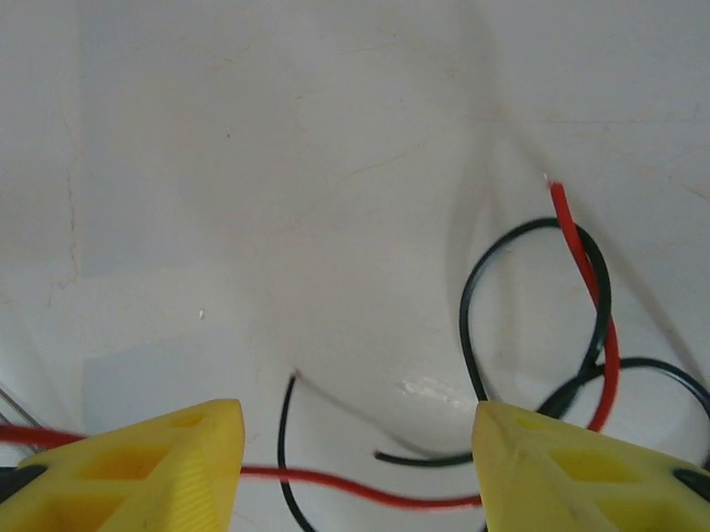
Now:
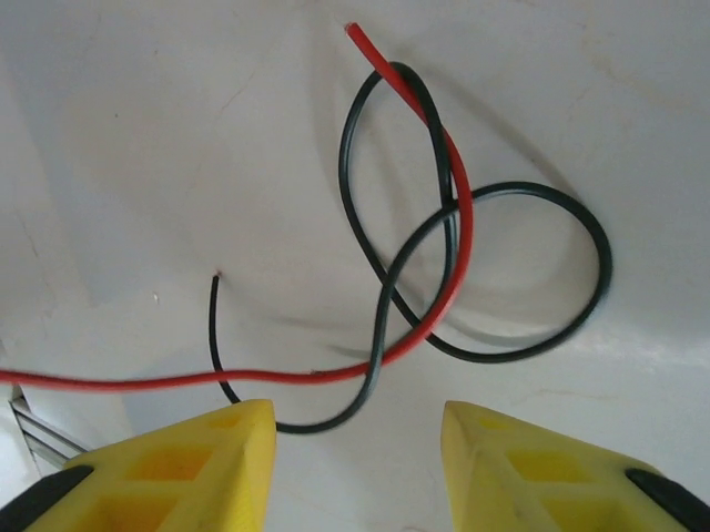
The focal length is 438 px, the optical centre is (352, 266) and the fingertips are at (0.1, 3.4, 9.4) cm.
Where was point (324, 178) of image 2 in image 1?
[445, 296]
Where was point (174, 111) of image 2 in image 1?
[296, 158]
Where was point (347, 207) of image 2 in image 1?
[463, 334]
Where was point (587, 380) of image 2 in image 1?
out of view
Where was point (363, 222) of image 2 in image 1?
[475, 352]
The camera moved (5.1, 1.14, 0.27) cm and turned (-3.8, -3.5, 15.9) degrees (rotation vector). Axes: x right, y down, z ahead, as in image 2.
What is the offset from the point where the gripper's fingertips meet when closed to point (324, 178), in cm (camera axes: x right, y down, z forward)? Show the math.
In image 1: (445, 296)
Lens distortion: small
With the camera's turn undone = (445, 296) rotated by (3.8, 3.5, -15.9) degrees = (474, 237)
Disparity in x = 474 − 324 = 150 px
Pixels from centre = 474 − 352 = 122 px
Depth = (focal length × move right − pixels from centre × move ahead) ÷ disparity = (438 × 5.1 − 122 × 0.27) ÷ 150 = (2233.8 − 32.94) ÷ 150 = 2200.86 ÷ 150 = 14.7 cm
Right of the camera = (x − centre x) × depth ÷ focal length = (324 − 352) × 14.7 ÷ 438 = -0.9 cm
Down from the camera = (y − centre y) × depth ÷ focal length = (178 − 266) × 14.7 ÷ 438 = -3.0 cm
From the fingertips = (right, down, depth) − fingertips = (-0.9, -3.0, 14.7) − (0.1, 3.4, 9.4) = (-1.0, -6.4, 5.3) cm
If I closed now, would that point be between the fingertips? no
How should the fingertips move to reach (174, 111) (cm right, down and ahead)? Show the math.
In image 1: (296, 158)
Lens distortion: small
With the camera's turn undone = (296, 158) rotated by (3.8, 3.5, -15.9) degrees = (290, 144)
Disparity in x = 290 − 174 = 116 px
Pixels from centre = 290 − 352 = -62 px
Depth = (focal length × move right − pixels from centre × move ahead) ÷ disparity = (438 × 5.1 − (-62) × 0.27) ÷ 116 = (2233.8 − (-16.74)) ÷ 116 = 2250.54 ÷ 116 = 19.4 cm
Right of the camera = (x − centre x) × depth ÷ focal length = (174 − 352) × 19.4 ÷ 438 = -7.9 cm
Down from the camera = (y − centre y) × depth ÷ focal length = (111 − 266) × 19.4 ÷ 438 = -6.9 cm
From the fingertips = (right, down, depth) − fingertips = (-7.9, -6.9, 19.4) − (0.1, 3.4, 9.4) = (-8.0, -10.3, 10.0) cm
If I closed now, would that point be between the fingertips? no
